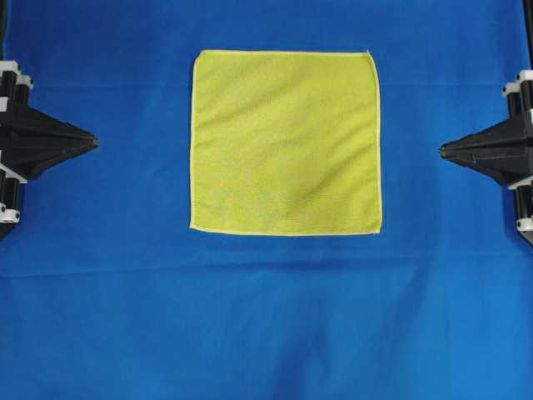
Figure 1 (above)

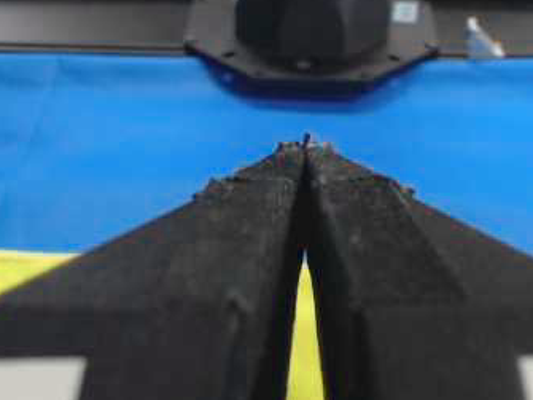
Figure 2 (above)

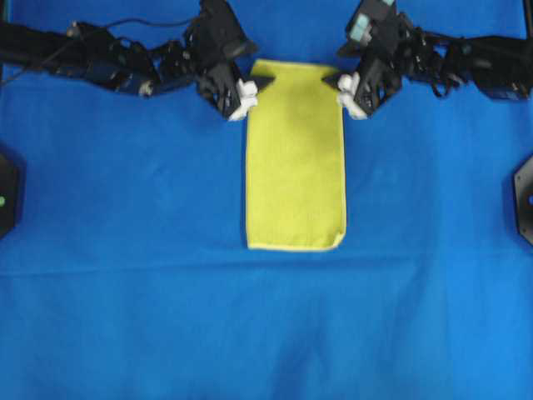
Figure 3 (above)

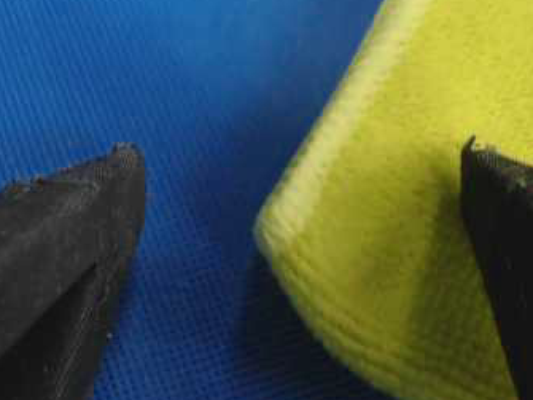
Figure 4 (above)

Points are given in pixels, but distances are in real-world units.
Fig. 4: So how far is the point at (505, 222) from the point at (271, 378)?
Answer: Looks like 4.7 cm.
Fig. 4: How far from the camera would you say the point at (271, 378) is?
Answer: 16.2 cm from the camera.
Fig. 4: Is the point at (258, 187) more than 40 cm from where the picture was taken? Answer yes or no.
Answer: No
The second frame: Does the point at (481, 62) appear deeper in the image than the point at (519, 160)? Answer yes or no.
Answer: Yes
